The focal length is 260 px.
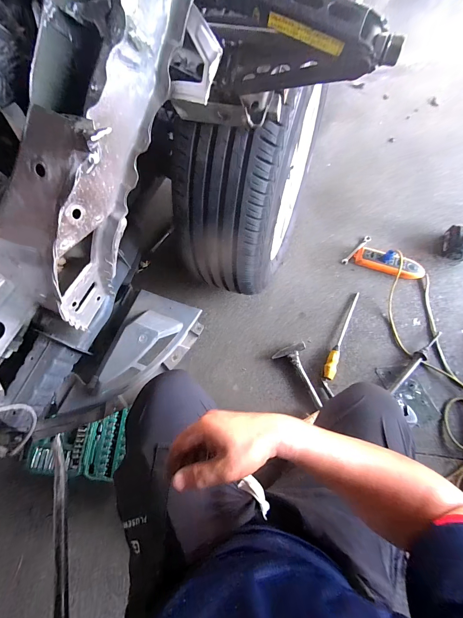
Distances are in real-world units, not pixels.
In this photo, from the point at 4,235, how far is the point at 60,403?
446mm

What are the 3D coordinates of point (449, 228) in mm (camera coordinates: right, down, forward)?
(794, -295, 957)

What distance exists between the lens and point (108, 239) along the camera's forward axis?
0.413 metres

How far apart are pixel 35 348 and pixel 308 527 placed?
647mm

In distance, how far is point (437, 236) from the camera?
968mm

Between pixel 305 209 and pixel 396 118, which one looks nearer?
pixel 305 209

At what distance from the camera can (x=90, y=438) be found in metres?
0.803

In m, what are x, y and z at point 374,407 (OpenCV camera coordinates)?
(0.295, 0.202, 0.540)

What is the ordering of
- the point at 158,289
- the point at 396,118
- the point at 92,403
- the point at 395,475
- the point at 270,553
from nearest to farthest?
the point at 395,475 → the point at 270,553 → the point at 92,403 → the point at 158,289 → the point at 396,118

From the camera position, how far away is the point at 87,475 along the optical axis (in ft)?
2.529

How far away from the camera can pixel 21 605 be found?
0.738 meters

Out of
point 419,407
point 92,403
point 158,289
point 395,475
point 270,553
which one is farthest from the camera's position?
point 158,289

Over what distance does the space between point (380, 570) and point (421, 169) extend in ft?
4.043

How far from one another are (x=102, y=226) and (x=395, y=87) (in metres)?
1.664

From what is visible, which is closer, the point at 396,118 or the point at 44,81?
the point at 44,81

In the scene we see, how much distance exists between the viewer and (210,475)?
0.300 m

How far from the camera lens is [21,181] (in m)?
0.290

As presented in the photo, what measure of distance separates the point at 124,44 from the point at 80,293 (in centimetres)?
35.1

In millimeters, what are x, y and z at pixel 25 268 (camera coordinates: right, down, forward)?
(-286, -57, 365)

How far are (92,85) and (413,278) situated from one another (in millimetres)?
1010

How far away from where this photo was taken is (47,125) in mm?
264

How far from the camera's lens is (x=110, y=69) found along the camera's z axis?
0.872 feet

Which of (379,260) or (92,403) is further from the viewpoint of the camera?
(379,260)
